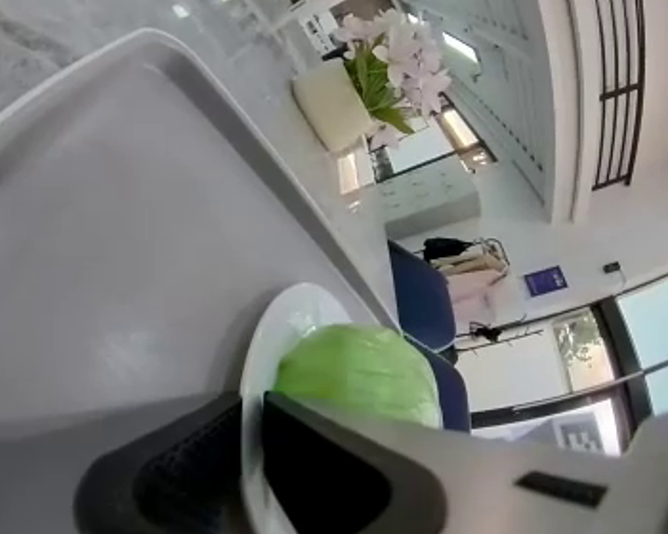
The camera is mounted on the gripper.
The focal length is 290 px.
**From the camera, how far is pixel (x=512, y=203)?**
The depth is 381.9 cm.

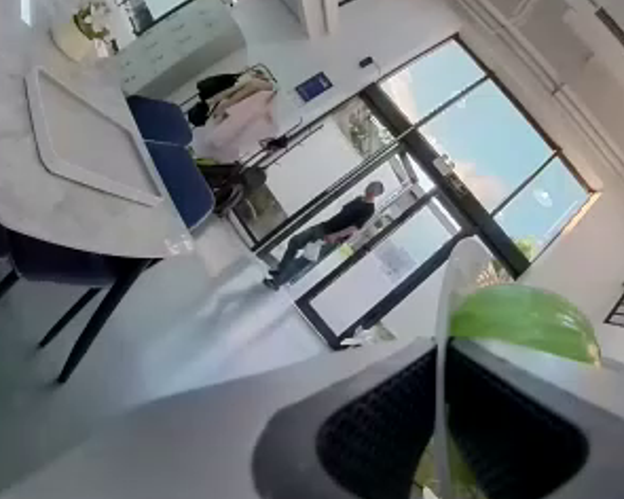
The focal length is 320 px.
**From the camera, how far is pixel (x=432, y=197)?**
The depth is 407.6 cm.

